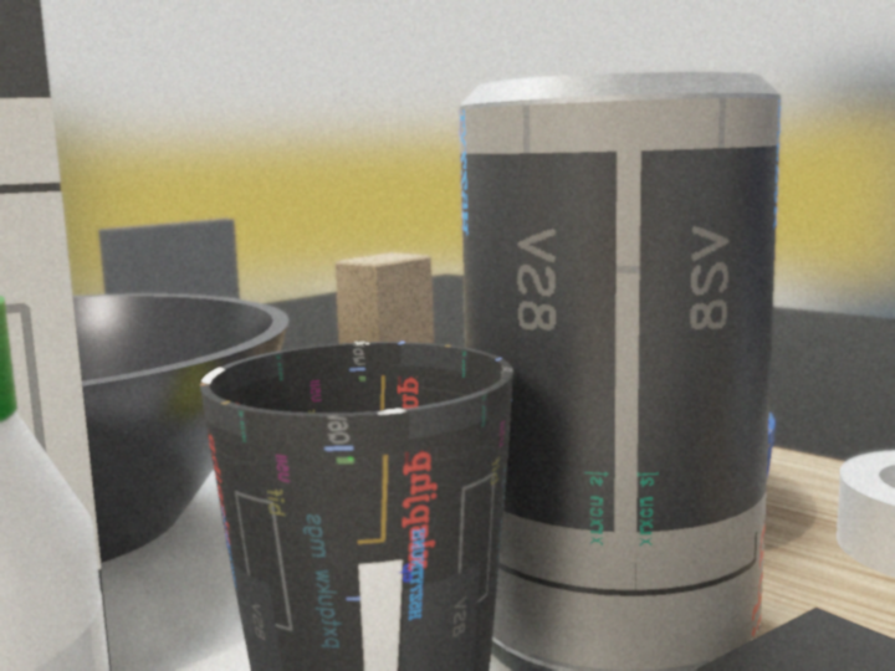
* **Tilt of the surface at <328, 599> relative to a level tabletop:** 85 deg
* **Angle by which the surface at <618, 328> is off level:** 90 deg
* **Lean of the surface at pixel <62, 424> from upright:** 0 deg
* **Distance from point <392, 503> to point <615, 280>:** 6.0 centimeters
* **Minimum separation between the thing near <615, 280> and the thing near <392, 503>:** 0.6 centimeters
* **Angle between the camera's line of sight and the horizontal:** 11 deg
